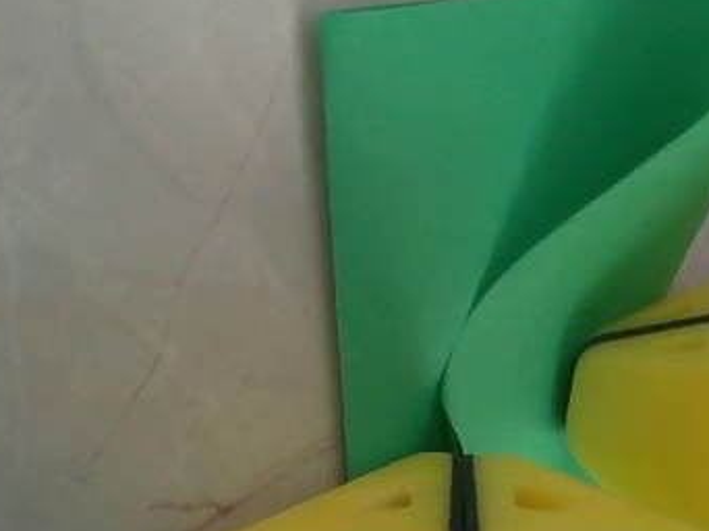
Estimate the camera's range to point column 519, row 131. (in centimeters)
about 9.0 cm
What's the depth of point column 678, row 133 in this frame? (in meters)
about 0.101 m
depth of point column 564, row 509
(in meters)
about 0.075 m
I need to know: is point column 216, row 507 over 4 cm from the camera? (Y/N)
Y
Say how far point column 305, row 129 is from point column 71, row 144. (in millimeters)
about 21 mm
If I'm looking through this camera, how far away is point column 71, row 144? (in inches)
about 2.5 in
